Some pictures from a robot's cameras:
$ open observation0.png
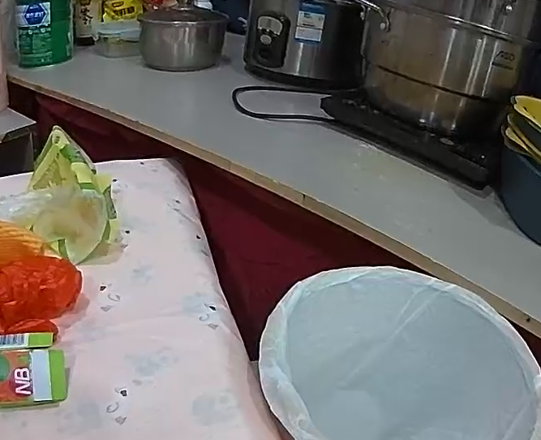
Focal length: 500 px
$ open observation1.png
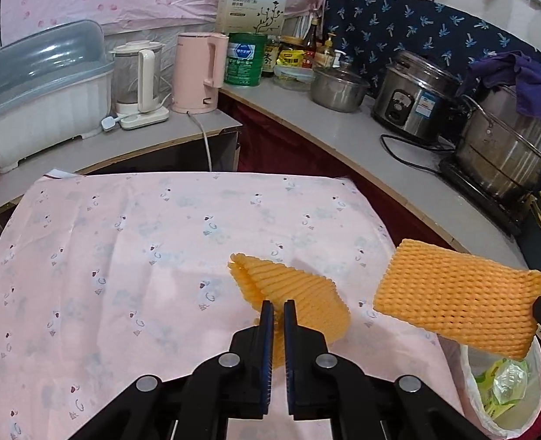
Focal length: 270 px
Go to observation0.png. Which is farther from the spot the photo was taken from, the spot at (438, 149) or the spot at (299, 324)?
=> spot at (438, 149)
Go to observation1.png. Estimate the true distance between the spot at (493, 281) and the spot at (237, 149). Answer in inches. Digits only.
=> 28.3
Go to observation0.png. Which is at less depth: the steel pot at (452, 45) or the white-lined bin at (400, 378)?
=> white-lined bin
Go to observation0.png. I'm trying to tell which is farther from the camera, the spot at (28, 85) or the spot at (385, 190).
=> spot at (28, 85)
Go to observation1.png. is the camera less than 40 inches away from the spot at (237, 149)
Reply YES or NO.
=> YES.
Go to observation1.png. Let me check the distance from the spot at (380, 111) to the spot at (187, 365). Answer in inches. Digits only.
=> 32.4
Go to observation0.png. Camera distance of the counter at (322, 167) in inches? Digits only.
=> 25.4
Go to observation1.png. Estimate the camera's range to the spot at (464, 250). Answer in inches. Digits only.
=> 15.5
